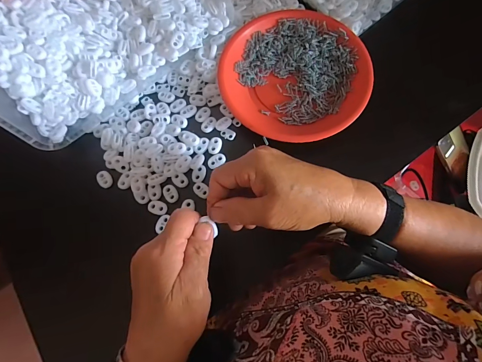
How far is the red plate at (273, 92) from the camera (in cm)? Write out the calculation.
Endpoints: (217, 76), (373, 76)
Real span ~ 21.0 cm
Span in the image = 373 - 217 = 156 px
Focal length ~ 290 px
Distance from the camera = focal length * real span / span in the image = 290 * 21.0 / 156 = 39.0 cm
